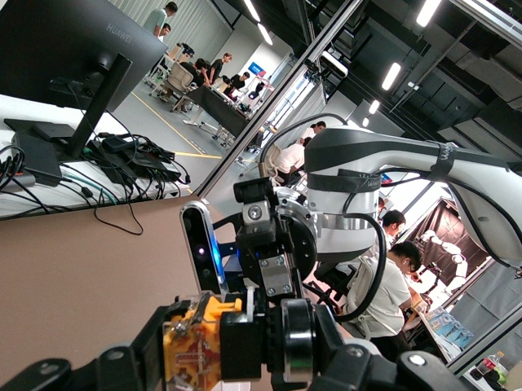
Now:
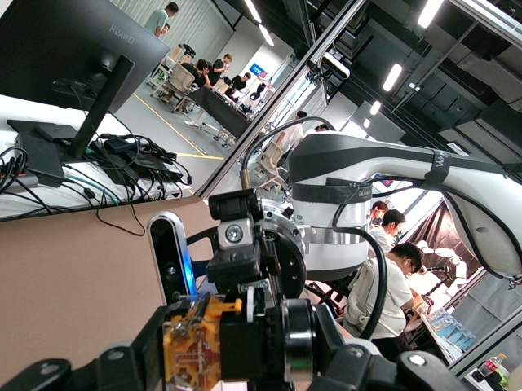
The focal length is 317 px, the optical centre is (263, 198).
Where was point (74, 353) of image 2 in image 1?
[73, 353]
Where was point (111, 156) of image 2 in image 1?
[109, 155]
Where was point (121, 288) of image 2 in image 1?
[118, 288]
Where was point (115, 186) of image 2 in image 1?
[113, 186]
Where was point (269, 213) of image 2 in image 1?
moved
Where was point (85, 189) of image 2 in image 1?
[82, 188]
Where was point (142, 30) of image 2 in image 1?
[139, 29]
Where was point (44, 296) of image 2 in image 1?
[41, 295]
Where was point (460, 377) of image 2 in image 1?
[458, 375]
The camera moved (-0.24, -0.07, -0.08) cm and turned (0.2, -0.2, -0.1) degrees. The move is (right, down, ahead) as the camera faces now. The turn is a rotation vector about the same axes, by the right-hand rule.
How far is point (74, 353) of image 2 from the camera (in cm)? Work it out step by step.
Same point in image 1: (73, 353)
Lens distortion: small
Without the rotation = (73, 353) rotated by (-0.2, 0.2, 0.1) degrees = (74, 354)
Disparity in y = 354 - 353 = 1 px, too small to triangulate
Depth by eye ≈ 47.4 cm
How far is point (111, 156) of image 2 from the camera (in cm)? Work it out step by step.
Same point in image 1: (109, 155)
Lens distortion: small
Without the rotation = (109, 155) rotated by (-0.2, 0.2, 0.1) degrees = (111, 156)
Disparity in x = 111 - 111 = 0 px, too small to triangulate
Depth by eye ≈ 100.5 cm
